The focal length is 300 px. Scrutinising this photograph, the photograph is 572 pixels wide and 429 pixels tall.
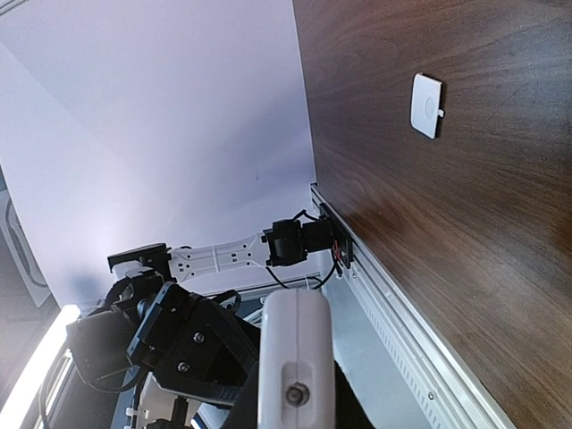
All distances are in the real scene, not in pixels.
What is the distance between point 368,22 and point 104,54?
672 mm

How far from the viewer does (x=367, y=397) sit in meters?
0.57

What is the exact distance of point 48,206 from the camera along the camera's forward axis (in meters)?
0.70

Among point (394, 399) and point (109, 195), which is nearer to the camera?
point (394, 399)

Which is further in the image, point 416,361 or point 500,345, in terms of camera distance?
point 416,361

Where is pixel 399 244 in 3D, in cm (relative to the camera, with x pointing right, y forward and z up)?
(12.8, 34.1, -3.8)

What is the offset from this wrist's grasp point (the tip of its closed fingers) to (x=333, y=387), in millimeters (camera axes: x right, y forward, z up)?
(8, -34, 17)

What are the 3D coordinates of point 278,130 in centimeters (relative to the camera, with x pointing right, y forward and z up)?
(-2.9, 73.3, 20.2)

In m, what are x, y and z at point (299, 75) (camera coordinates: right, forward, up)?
(0.024, 0.694, 0.336)

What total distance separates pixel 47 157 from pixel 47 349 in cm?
51.9

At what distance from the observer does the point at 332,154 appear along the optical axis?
55.6 cm

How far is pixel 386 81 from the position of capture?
28.8 cm

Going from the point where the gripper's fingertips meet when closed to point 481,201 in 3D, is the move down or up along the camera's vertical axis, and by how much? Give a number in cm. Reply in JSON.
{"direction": "up", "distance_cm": 6.2}

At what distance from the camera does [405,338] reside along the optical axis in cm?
34.9

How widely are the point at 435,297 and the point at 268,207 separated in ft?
1.88

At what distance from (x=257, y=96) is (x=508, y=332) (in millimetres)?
686

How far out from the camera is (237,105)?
2.289 ft

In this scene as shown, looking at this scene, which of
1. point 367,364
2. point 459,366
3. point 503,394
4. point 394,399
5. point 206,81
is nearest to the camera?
point 503,394

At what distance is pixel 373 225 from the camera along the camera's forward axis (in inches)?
16.51

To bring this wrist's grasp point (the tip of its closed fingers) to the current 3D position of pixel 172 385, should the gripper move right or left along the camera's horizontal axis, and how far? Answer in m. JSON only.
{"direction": "left", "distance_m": 0.071}

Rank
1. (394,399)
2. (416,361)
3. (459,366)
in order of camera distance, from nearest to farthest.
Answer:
(459,366) → (416,361) → (394,399)

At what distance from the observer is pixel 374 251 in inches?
16.89

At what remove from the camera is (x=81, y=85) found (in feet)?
2.02

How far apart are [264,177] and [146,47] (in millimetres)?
457

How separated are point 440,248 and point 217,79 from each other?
630mm

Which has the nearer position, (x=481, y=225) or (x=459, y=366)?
(x=481, y=225)

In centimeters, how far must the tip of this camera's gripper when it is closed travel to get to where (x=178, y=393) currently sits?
10.1
